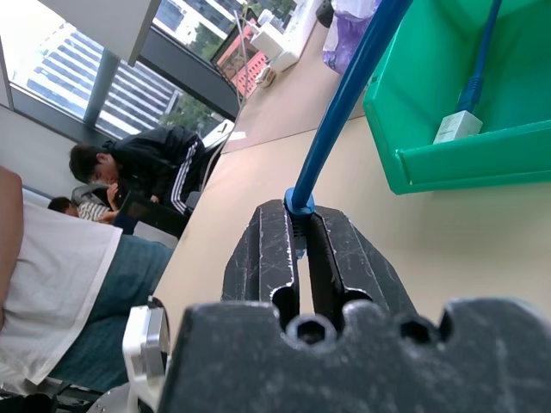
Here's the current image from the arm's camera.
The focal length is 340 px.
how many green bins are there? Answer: just one
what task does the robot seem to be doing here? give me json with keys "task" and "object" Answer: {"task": "holding and moving a cable, maybe to plug it in or put it away", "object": "blue cable"}
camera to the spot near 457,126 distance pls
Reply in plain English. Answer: 8.4 inches or so.
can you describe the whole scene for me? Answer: a dark, scuffed gripper is holding a blue cable over a light tan table, with a green plastic bin beside it. the view is tilted, and on the left there are a few people in an office-like room. big windows behind them look out on buildings and some trees.
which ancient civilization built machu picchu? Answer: the inca
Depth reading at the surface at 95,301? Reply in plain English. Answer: About 29.2 inches from the camera.
